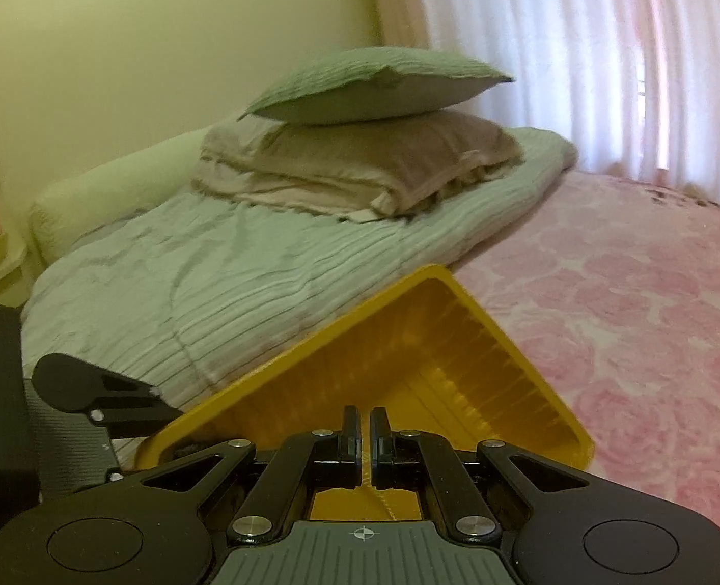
Does the spot at column 462, row 290 lie farther from the camera than the spot at column 209, row 256? (yes/no) No.
23 centimeters — is the tray @ column 466, row 350 closer than that to the camera? (yes/no) No.
Please determine how far apart the spot at column 82, row 193 and the spot at column 66, row 464 are. 146.1 centimeters.
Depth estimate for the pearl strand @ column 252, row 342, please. Not in view.
